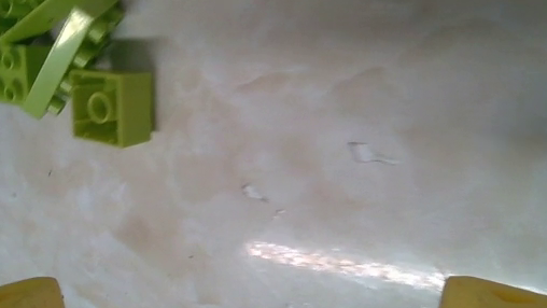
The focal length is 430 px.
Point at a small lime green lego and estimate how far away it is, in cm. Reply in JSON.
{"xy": [14, 64], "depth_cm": 20.9}
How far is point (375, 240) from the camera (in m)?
0.16
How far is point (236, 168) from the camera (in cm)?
18.2
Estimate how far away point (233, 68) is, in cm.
17.4
